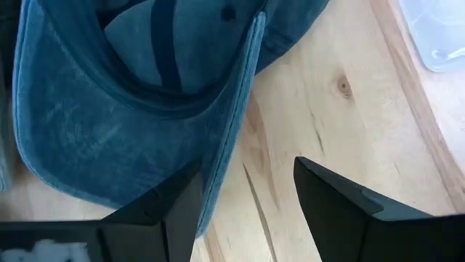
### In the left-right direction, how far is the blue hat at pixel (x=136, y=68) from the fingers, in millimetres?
Close to 84 millimetres left.

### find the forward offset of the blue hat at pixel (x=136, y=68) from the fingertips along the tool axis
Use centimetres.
9.0 centimetres from the fingertips.

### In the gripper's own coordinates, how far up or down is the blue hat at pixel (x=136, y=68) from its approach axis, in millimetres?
Move the gripper 38 millimetres up.

